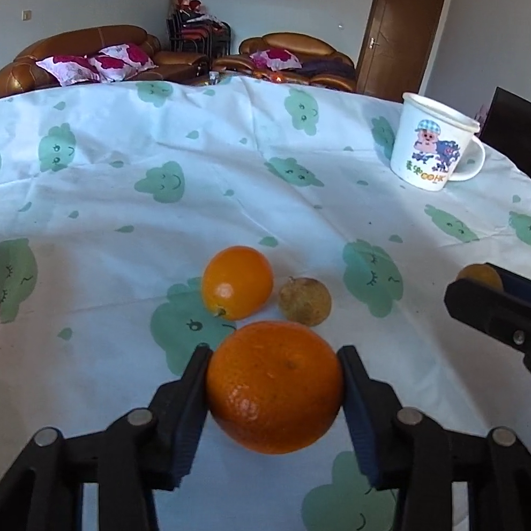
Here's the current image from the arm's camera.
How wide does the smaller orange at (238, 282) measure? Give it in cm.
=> 3.7 centimeters
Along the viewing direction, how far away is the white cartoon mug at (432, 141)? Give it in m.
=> 0.310 meters
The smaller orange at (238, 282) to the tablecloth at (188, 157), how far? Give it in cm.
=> 18.5 centimeters
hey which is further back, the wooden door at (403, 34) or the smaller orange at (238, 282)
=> the wooden door
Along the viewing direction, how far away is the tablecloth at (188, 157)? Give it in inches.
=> 11.4 inches
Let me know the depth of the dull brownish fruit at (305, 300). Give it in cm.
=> 16.4 centimeters
